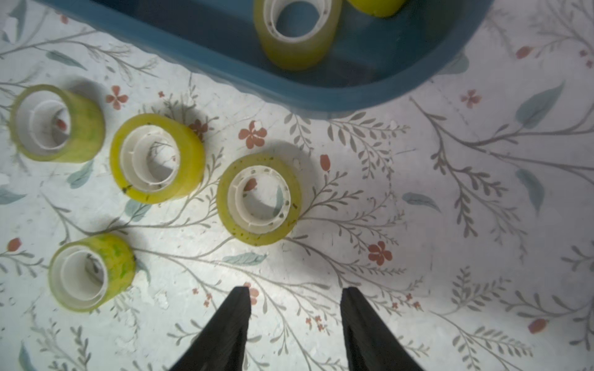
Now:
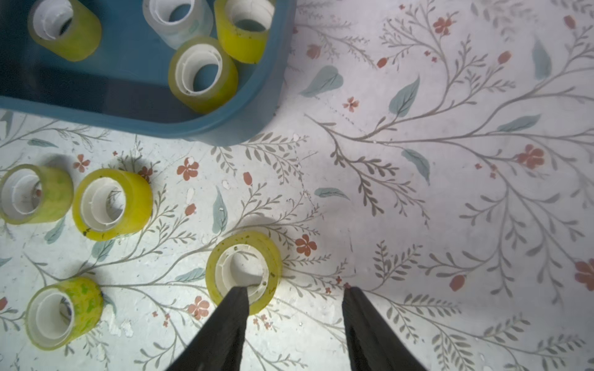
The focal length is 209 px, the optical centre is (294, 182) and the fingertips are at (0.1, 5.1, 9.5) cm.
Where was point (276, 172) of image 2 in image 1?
[361, 162]
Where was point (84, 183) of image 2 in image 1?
[126, 127]
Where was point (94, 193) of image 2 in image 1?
[137, 142]
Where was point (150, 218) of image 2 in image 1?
[199, 184]
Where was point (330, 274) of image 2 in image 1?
[401, 289]
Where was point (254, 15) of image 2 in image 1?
out of view
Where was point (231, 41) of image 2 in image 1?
out of view
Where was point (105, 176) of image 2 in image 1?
[155, 124]
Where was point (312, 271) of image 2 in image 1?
[381, 282]
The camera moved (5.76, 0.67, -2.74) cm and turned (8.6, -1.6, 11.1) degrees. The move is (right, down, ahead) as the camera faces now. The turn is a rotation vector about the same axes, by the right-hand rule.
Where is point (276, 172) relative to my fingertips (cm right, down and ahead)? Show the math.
Match in image 1: (361, 162)
Lens distortion: small
Without the rotation = (361, 162) rotated by (-8.6, 1.6, -11.1) degrees = (365, 180)
Parallax in x = 365 - 276 = 89 px
Pixels from centre = 365 - 294 = 71 px
Depth = (focal length * move right - pixels from centre * move ahead) / parallax = (209 * 5.76 - 71 * (-2.74)) / 89 = (1203.84 - (-194.54)) / 89 = 1398.38 / 89 = 15.7 cm
Right of the camera = (x - centre x) * depth / focal length = (276 - 294) * 15.7 / 209 = -1.4 cm
Down from the camera = (y - centre y) * depth / focal length = (172 - 182) * 15.7 / 209 = -0.8 cm
Offset = (right, down, depth) - fingertips = (-1.4, -0.8, 15.7) - (0.1, 5.1, 9.5) = (-1.5, -5.9, 6.2) cm
If I closed now, would that point be between the fingertips? no
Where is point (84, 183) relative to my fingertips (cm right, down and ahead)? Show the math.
Match in image 1: (126, 127)
Lens distortion: small
Without the rotation = (126, 127) rotated by (-8.6, 1.6, -11.1) degrees = (134, 191)
Parallax in x = 134 - 84 = 50 px
Pixels from centre = 134 - 294 = -160 px
Depth = (focal length * move right - pixels from centre * move ahead) / parallax = (209 * 5.76 - (-160) * (-2.74)) / 50 = (1203.84 - 438.4) / 50 = 765.44 / 50 = 15.3 cm
Right of the camera = (x - centre x) * depth / focal length = (84 - 294) * 15.3 / 209 = -15.4 cm
Down from the camera = (y - centre y) * depth / focal length = (183 - 182) * 15.3 / 209 = 0.1 cm
Offset = (right, down, depth) - fingertips = (-15.4, 0.1, 15.3) - (0.1, 5.1, 9.5) = (-15.5, -5.0, 5.8) cm
If I closed now, would that point be between the fingertips? no
